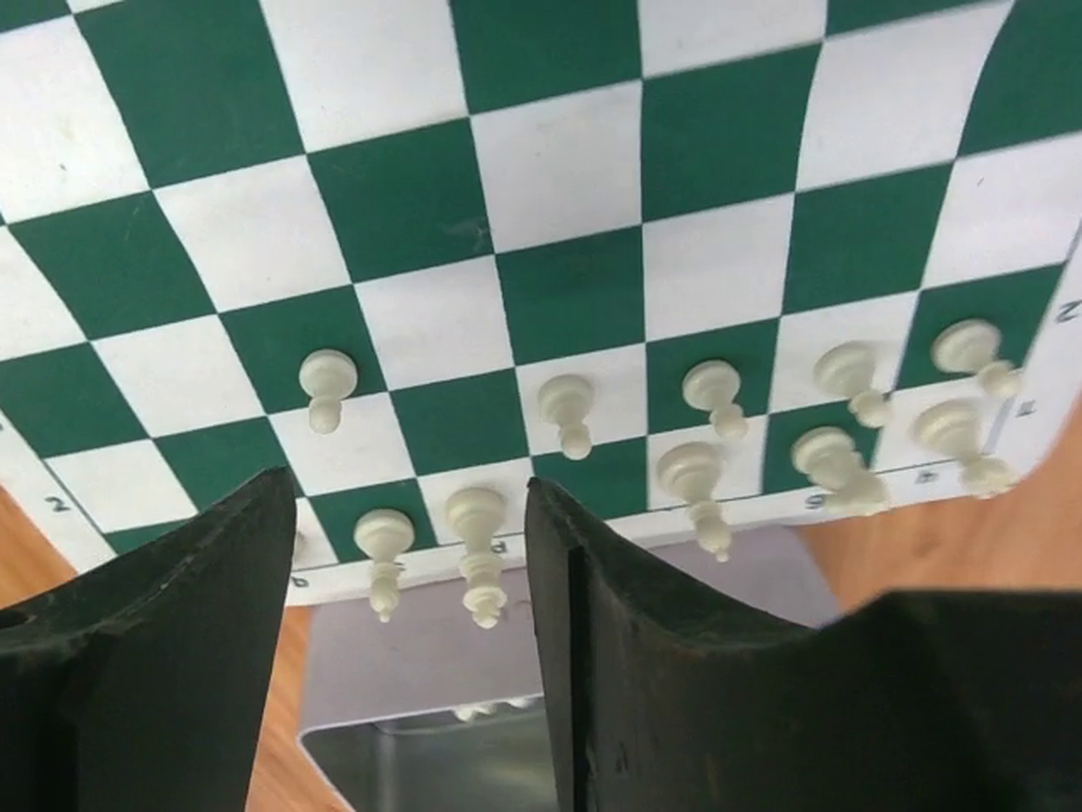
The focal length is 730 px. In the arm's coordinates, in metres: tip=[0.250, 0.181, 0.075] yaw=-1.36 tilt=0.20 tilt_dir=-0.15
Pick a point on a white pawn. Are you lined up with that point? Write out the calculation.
White pawn: pixel (325, 373)
Going straight down, the gripper lands at: (399, 324)
Offset right in the picture ~ -0.021 m
Offset up in the picture ~ -0.013 m
Picture right, in the arm's axes = (cos(yaw), sin(yaw)) = (cos(-1.36), sin(-1.36)) = (0.209, -0.978)
Picture up, in the arm's axes = (-sin(yaw), cos(yaw)) = (0.978, 0.209)
Move = offset right * picture right + offset up * picture up = -0.021 * (0.209, -0.978) + (-0.013) * (0.978, 0.209) = (-0.017, 0.018) m
Target = tip + move = (0.250, 0.181) + (-0.017, 0.018) = (0.233, 0.199) m
Length of the move = sqrt((-0.017)**2 + 0.018**2) = 0.025 m
Lined up (within 0.02 m)? 0.025 >= 0.02, so no
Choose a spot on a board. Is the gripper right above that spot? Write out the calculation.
Board: pixel (127, 198)
Going straight down, the gripper lands at: (399, 324)
Offset right in the picture ~ -0.062 m
Offset up in the picture ~ 0.039 m
Picture right, in the arm's axes = (cos(yaw), sin(yaw)) = (cos(-1.36), sin(-1.36)) = (0.209, -0.978)
Picture up, in the arm's axes = (-sin(yaw), cos(yaw)) = (0.978, 0.209)
Move = offset right * picture right + offset up * picture up = -0.062 * (0.209, -0.978) + 0.039 * (0.978, 0.209) = (0.025, 0.069) m
Target = tip + move = (0.250, 0.181) + (0.025, 0.069) = (0.275, 0.250) m
Length of the move = sqrt(0.025**2 + 0.069**2) = 0.073 m
Lined up (within 0.02 m)? 0.073 >= 0.02, so no
